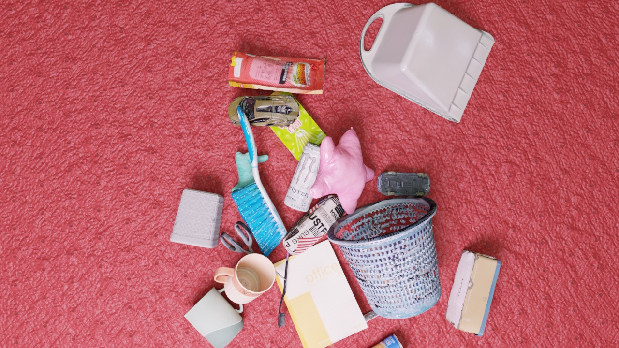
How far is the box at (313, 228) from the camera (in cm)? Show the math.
Opposite edges: (287, 251), (339, 201)
Actual size ≈ 15.7 cm
Size in the image = √((339 − 287)² + (251 − 201)²) = 72 px
Focal length ≈ 440 px
Depth = focal length × actual size / size in the image = 440 × 15.7 / 72 = 95.9 cm
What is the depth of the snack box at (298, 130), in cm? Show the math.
Opposite edges: (275, 91), (319, 144)
Actual size ≈ 15.6 cm
Size in the image = √((319 − 275)² + (144 − 91)²) = 69 px
Depth = focal length × actual size / size in the image = 440 × 15.6 / 69 = 99.5 cm
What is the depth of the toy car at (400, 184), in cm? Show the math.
Opposite edges: (377, 182), (430, 184)
Actual size ≈ 12.0 cm
Size in the image = √((430 − 377)² + (184 − 182)²) = 53 px
Depth = focal length × actual size / size in the image = 440 × 12.0 / 53 = 99.6 cm
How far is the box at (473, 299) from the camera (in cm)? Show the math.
Opposite edges: (483, 254), (463, 331)
Actual size ≈ 17.3 cm
Size in the image = √((483 − 463)² + (331 − 254)²) = 80 px
Depth = focal length × actual size / size in the image = 440 × 17.3 / 80 = 95.2 cm
